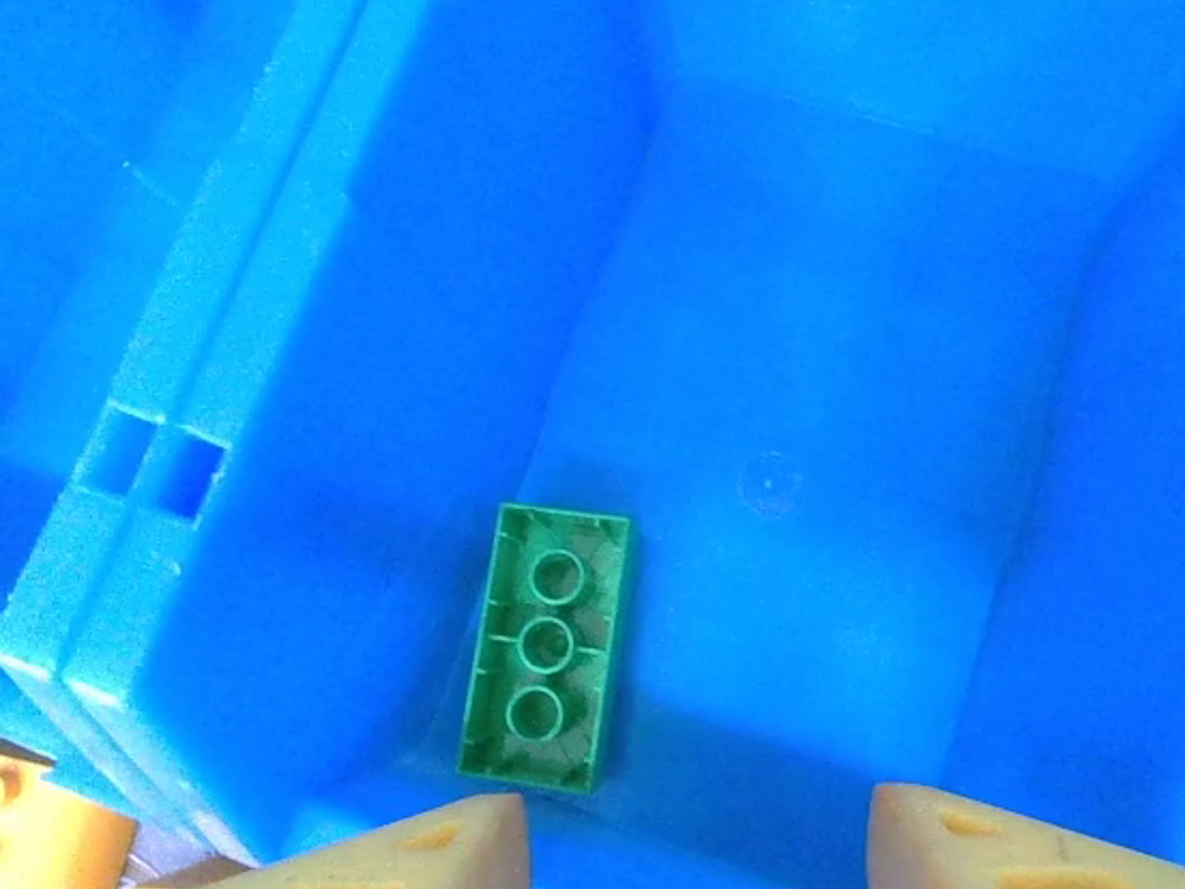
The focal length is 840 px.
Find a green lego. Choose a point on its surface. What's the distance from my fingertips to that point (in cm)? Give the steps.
Where the fingertips would meet: at (699, 829), depth ≈ 9.3 cm
Green lego: at (554, 585), depth ≈ 20.1 cm
Forward = object depth - fingertip depth = 20.1 - 9.3 = 10.8 cm
Right of the fingertips ≈ -3.3 cm
Down from the fingertips ≈ -1.8 cm
Distance = sqrt(forward^2 + right^2 + down^2) = sqrt(10.8^2 + (-3.3)^2 + (-1.8)^2) = 11.4 cm
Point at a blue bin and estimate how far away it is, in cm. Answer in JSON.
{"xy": [947, 318], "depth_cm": 22.4}
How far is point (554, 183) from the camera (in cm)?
19.1
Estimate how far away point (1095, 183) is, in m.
0.226
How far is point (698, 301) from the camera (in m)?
0.231
